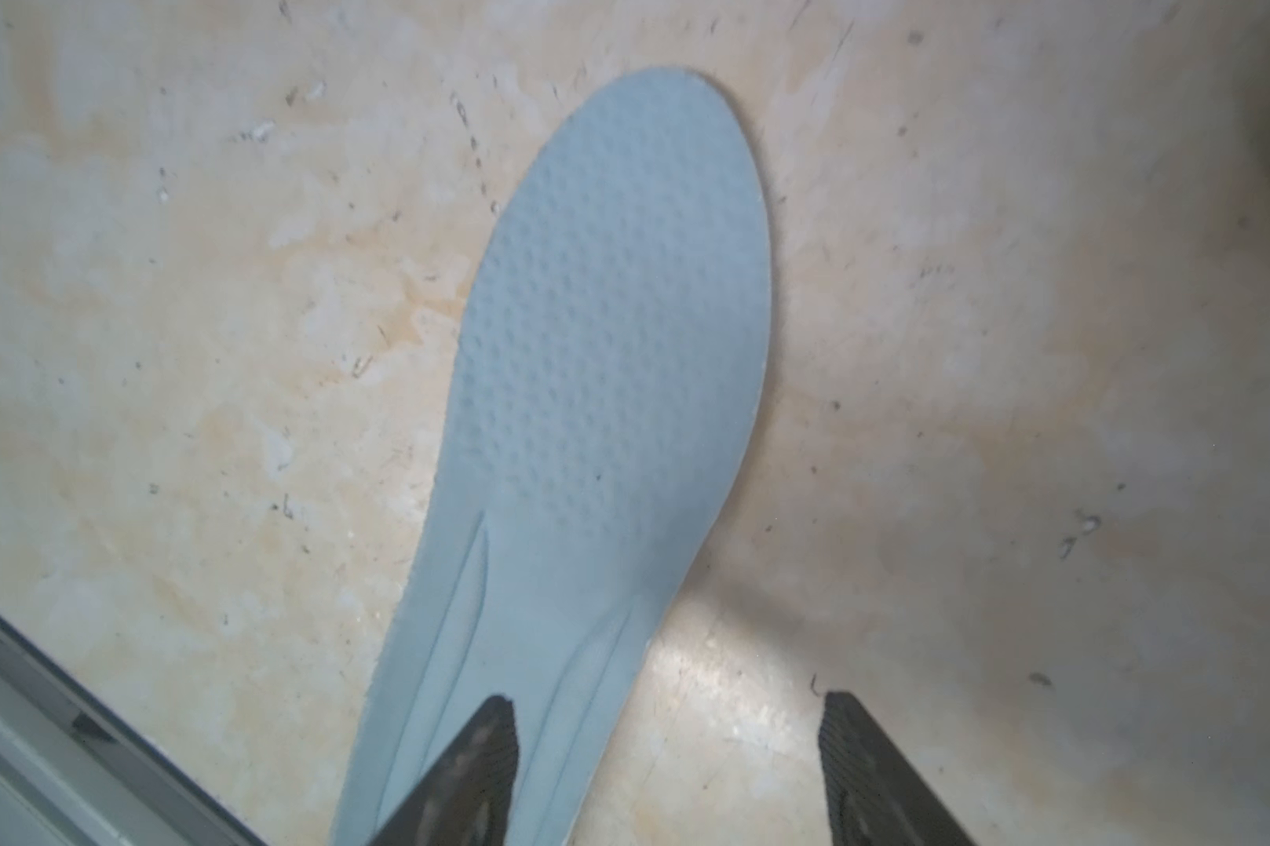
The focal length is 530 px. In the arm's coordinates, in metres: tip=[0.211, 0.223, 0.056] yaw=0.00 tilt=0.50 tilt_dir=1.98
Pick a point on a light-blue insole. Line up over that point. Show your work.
Light-blue insole: pixel (614, 330)
Going straight down, the gripper lands at: (710, 611)
Error right in the picture ≈ -0.026 m
Error up in the picture ≈ 0.067 m
Picture right, in the arm's axes = (cos(yaw), sin(yaw)) = (cos(0.00), sin(0.00)) = (1.000, 0.000)
Picture up, in the arm's axes = (-sin(yaw), cos(yaw)) = (0.000, 1.000)
Move = error right * picture right + error up * picture up = -0.026 * (1.000, 0.000) + 0.067 * (0.000, 1.000) = (-0.026, 0.067) m
Goal = tip + move = (0.211, 0.223) + (-0.026, 0.067) = (0.185, 0.290) m
Length of the move = sqrt((-0.026)^2 + 0.067^2) = 0.072 m
Lined up before moving (within 0.02 m)? 0.072 >= 0.02, so no
